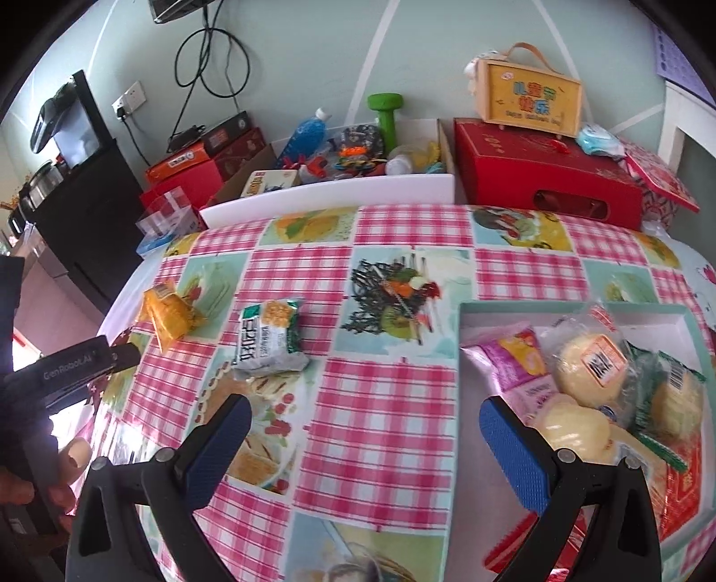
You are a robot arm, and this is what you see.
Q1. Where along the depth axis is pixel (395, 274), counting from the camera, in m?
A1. 0.258 m

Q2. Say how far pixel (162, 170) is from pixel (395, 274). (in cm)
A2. 61.5 cm

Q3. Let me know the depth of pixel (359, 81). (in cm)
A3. 42.8 cm

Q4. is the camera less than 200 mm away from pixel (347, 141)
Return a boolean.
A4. false

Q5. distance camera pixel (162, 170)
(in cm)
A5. 45.0 cm

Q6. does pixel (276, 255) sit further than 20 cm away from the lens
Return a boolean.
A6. true

